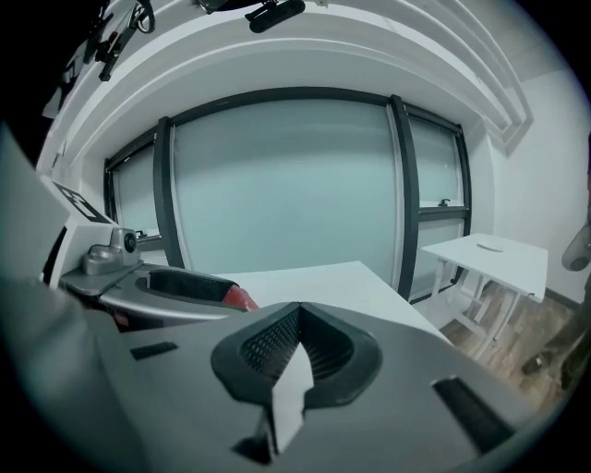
Estimate how far from the lens the spot at column 331, row 156 is.
=> 78.1 cm
Between the meat at column 240, row 296 and the spot at column 315, row 166, what's the distance?
=> 83.6 cm
Please compare the spot at column 425, row 241 and the meat at column 240, row 296 and say which is nearer to the camera.
=> the meat at column 240, row 296
I'd like the distance from the camera to the spot at column 369, row 171.
=> 80.9 cm
Find the distance between the spot at column 369, row 171 and the spot at column 193, row 254.
=> 132.8 cm
What distance is there between the spot at column 251, row 196 and the spot at column 425, row 241?
=> 137.5 cm
What's nearer the camera in this picture, the spot at column 343, row 287 or the spot at column 251, row 196?
=> the spot at column 343, row 287
Straight-line distance, the spot at column 331, row 156 to the spot at column 343, row 287?
=> 75.8 cm
